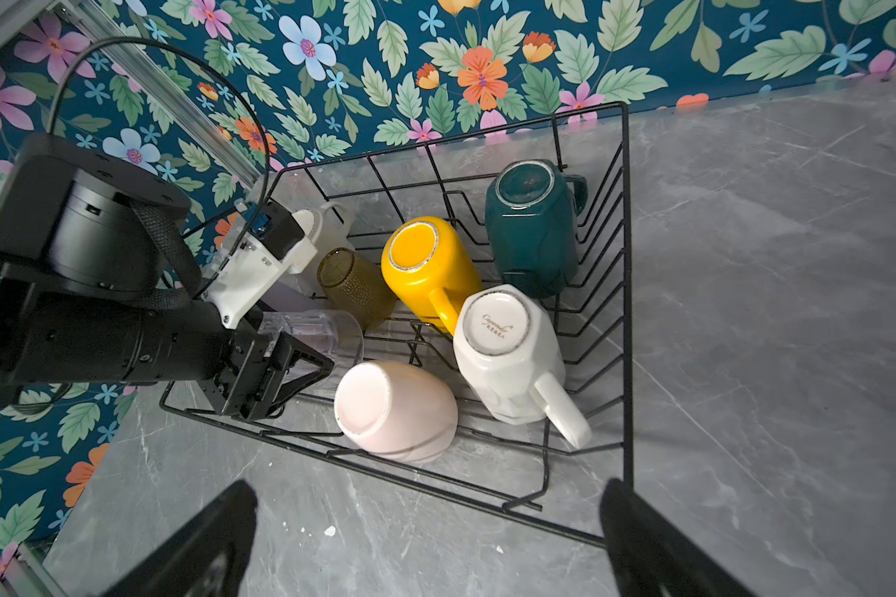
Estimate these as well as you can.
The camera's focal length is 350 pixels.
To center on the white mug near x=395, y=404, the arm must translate left.
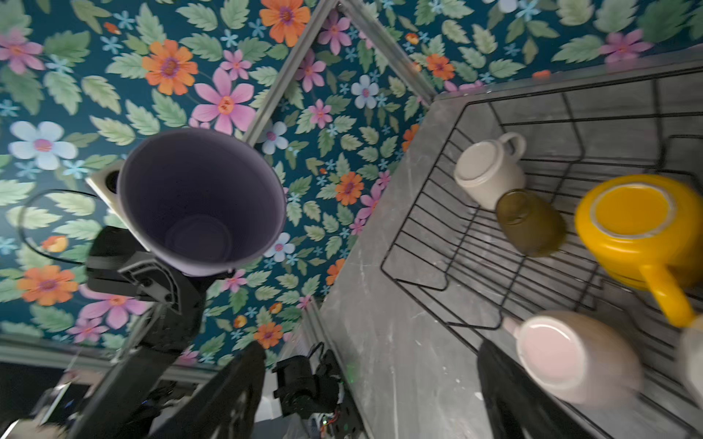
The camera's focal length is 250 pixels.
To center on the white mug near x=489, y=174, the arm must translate right.
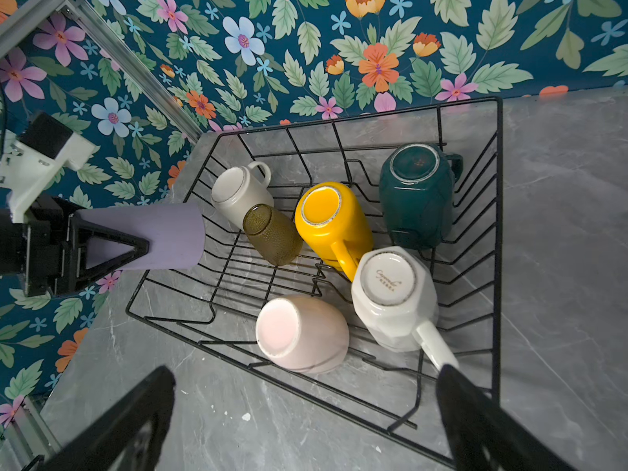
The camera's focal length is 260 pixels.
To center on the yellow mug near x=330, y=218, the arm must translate right.
